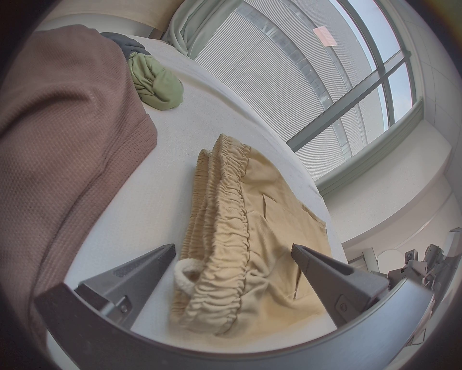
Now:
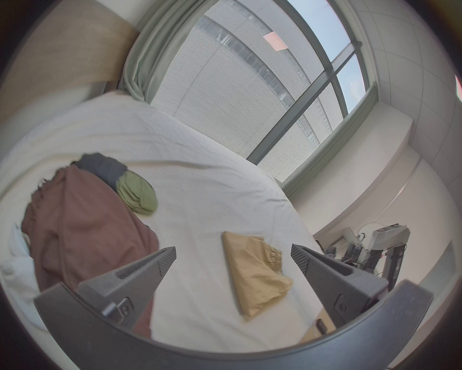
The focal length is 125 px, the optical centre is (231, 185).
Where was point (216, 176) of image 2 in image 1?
[260, 133]
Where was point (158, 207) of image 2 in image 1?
[180, 108]
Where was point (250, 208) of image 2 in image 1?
[296, 182]
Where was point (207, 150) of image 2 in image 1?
[249, 112]
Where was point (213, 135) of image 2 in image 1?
[253, 108]
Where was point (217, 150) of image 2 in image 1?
[258, 118]
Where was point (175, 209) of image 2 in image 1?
[206, 125]
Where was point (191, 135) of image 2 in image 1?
[233, 95]
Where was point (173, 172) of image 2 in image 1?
[211, 99]
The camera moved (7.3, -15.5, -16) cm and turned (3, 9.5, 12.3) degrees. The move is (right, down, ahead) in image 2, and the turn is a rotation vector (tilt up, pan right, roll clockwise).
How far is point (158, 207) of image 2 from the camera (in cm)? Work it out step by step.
Match in image 1: (180, 108)
Lens distortion: too large to triangulate
Estimated depth ≈ 32.6 cm
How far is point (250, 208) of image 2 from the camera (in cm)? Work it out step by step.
Match in image 1: (296, 182)
Lens distortion: too large to triangulate
Estimated depth ≈ 65.8 cm
